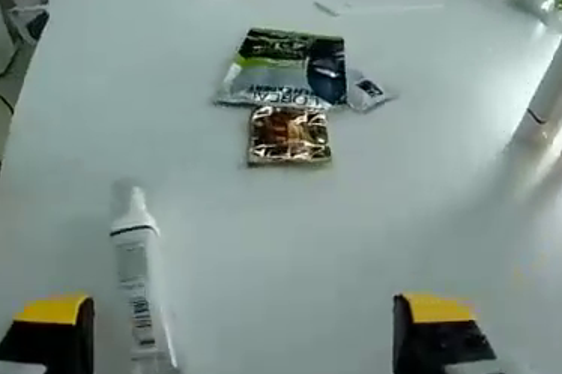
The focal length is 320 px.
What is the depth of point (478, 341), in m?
0.062
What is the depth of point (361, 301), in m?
0.159
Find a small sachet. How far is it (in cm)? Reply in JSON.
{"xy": [368, 92], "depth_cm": 28.3}
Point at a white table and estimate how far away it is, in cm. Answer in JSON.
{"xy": [361, 247], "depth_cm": 18.3}
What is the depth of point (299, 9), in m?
0.433
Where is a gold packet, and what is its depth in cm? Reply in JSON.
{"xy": [289, 135], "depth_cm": 24.7}
